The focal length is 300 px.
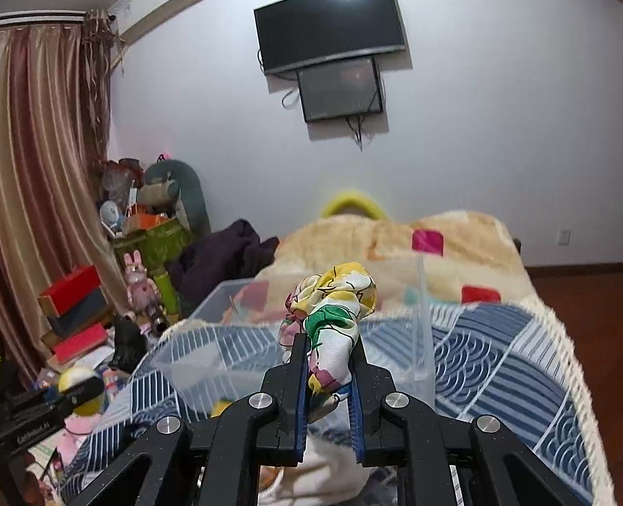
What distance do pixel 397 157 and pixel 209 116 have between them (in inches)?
43.99

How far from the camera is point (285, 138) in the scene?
1.541 meters

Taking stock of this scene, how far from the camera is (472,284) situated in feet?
1.806

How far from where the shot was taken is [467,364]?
22.7cm

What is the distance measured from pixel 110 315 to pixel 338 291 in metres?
1.264

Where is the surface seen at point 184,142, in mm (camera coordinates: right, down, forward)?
(-818, -719, 1697)

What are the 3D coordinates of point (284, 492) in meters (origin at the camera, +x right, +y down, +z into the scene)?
(-0.016, 0.121, 0.115)

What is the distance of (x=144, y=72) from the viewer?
1.565m

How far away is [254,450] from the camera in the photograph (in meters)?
0.059

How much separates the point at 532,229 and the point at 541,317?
1471mm

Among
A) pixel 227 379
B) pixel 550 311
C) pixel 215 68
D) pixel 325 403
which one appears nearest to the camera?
pixel 325 403

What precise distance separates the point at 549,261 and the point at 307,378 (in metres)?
1.894

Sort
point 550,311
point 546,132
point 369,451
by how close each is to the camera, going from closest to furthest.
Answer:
point 369,451 < point 550,311 < point 546,132

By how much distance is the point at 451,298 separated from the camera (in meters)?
0.538

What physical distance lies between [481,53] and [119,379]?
1.954 m

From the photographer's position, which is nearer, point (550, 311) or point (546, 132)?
point (550, 311)

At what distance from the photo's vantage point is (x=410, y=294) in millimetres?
313

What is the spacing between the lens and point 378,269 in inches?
12.33

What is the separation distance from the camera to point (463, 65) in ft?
3.676

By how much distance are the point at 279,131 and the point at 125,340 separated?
1.285 meters

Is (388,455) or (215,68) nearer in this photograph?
(388,455)

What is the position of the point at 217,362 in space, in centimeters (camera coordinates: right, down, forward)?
(-11.6, 13.1, 33.1)

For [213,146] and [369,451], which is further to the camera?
[213,146]
